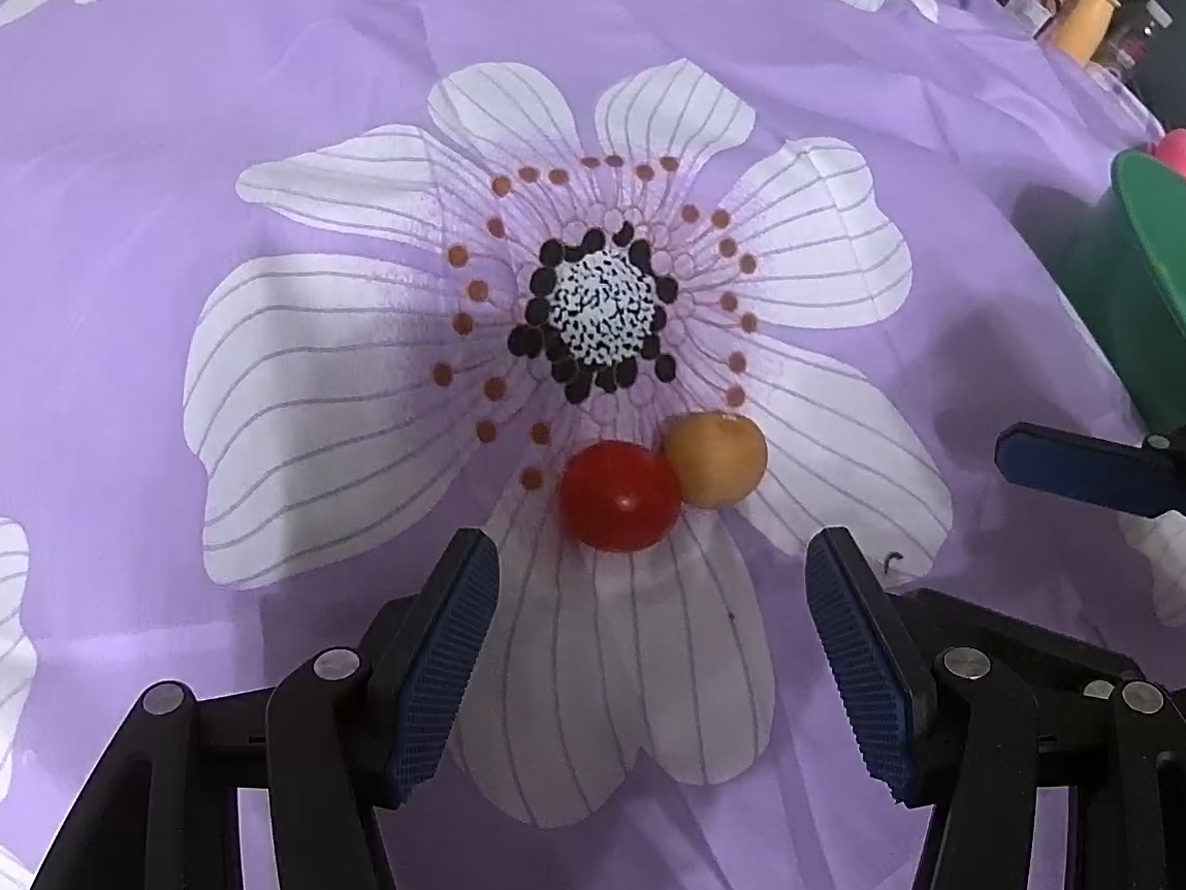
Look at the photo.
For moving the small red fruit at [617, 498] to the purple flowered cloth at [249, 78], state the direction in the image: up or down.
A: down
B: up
B
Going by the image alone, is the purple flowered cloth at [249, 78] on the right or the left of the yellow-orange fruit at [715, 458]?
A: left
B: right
A
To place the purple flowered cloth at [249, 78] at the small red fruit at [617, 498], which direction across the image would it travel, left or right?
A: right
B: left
A
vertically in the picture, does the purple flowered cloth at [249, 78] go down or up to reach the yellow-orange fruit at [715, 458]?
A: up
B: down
B
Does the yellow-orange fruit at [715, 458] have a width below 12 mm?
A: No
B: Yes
A
